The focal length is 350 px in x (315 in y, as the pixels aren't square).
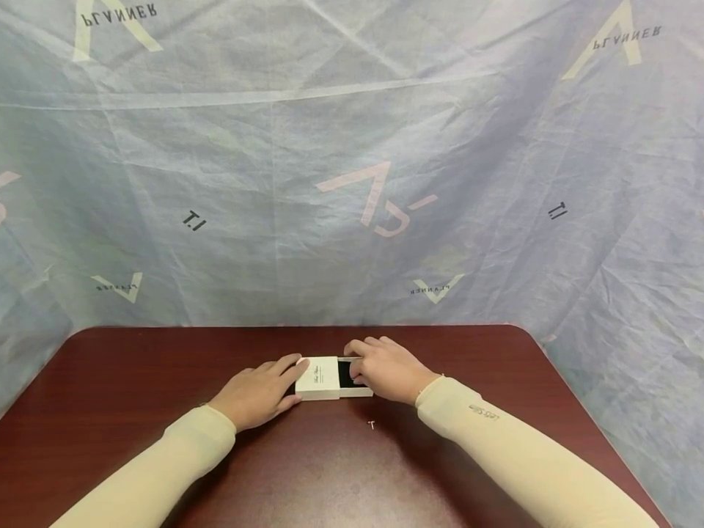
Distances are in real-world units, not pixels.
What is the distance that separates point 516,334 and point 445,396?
436mm

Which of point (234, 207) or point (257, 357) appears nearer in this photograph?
point (234, 207)

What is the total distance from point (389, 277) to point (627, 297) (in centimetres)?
41.2

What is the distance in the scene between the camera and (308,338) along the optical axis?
762mm

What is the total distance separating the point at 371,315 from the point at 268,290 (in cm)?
24.5

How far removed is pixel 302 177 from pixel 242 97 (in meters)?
0.132

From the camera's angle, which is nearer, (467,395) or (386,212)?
(467,395)

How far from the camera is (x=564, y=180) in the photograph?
59.3 centimetres

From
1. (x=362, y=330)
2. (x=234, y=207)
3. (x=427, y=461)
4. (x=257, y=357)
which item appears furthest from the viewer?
(x=362, y=330)

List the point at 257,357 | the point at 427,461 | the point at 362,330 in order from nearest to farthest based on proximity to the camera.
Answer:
the point at 427,461, the point at 257,357, the point at 362,330

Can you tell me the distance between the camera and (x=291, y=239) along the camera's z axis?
0.571 metres

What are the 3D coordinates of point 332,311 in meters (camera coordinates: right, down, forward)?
(-0.042, 0.114, 0.746)

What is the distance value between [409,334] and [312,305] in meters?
0.244

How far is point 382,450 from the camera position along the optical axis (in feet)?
1.813

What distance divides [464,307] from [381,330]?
20.0 cm

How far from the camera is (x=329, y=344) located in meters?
0.747

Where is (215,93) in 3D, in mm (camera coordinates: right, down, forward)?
(-165, -230, 419)

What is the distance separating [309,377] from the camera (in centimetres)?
62.6

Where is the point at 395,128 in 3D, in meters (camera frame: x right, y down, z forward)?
(0.059, -0.207, 0.477)

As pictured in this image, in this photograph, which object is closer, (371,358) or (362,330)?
(371,358)

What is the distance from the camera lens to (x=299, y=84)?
41.8cm

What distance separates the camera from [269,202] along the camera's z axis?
520mm

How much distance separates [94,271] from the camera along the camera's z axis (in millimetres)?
659
